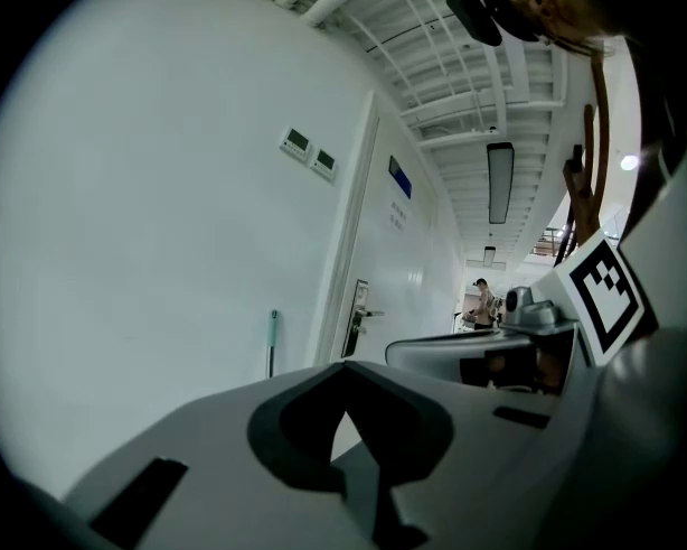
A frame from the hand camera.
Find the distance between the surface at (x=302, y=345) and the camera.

Depth: 525 mm.

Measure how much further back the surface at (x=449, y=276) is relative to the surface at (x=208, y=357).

1906 mm farther.

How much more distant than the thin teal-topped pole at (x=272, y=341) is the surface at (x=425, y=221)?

823 mm, approximately.

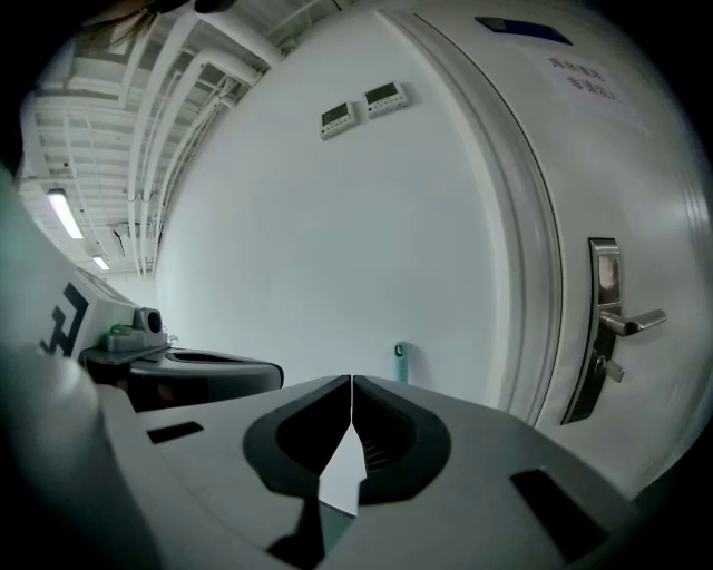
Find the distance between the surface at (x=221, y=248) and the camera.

Depth: 558 mm.

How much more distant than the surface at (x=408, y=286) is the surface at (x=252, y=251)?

186 mm, approximately.

